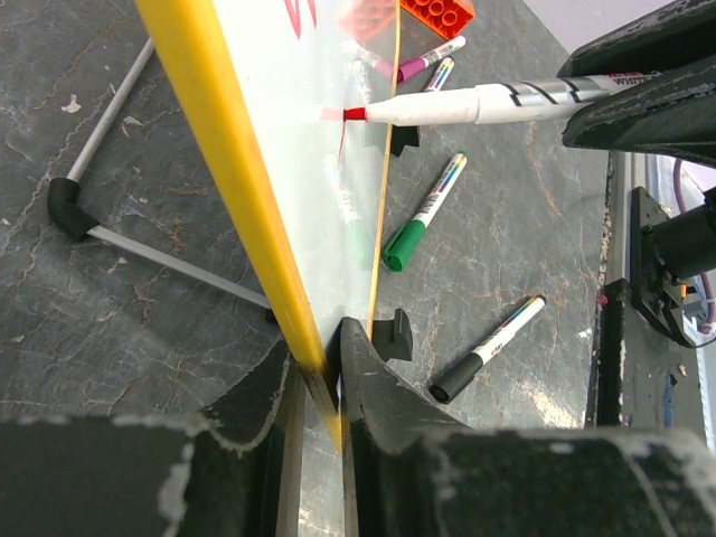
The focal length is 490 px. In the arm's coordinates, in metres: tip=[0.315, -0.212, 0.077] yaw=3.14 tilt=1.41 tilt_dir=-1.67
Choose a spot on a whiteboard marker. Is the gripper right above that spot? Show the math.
Whiteboard marker: pixel (546, 100)
Spot straight below the gripper: (240, 385)
Gap right in the picture ~ 0.022 m
Gap up in the picture ~ 0.039 m
Picture right, in the arm's axes = (cos(yaw), sin(yaw)) = (cos(3.14), sin(3.14)) = (-1.000, 0.002)
Picture up, in the arm's axes = (-sin(yaw), cos(yaw)) = (-0.002, -1.000)
Move = gap right * picture right + gap up * picture up = 0.022 * (-1.000, 0.002) + 0.039 * (-0.002, -1.000) = (-0.022, -0.039) m
Goal = tip + move = (0.315, -0.212) + (-0.022, -0.039) = (0.293, -0.251) m
Distance to move = sqrt((-0.022)**2 + (-0.039)**2) = 0.045 m
Lined up (within 0.02 m)? 0.045 >= 0.02, so no
